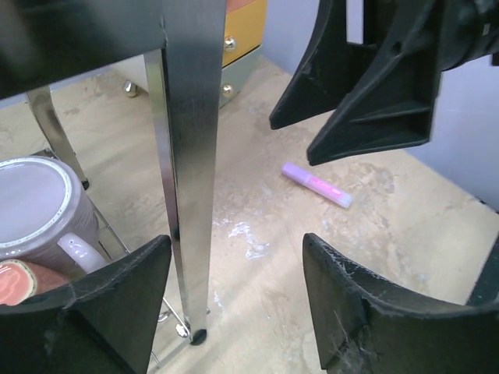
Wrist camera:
Forward gap along the gripper's axis between gripper tips and the mug near 49,227 (m)? Number only. Answer: 0.062
Which way should the end effector shift to line up with the handle near 79,249, left or right? Answer: left
Exercise: find the lateral displacement from the fingertips to the mug near 49,227. Report lengths in m. Answer: 0.158 left
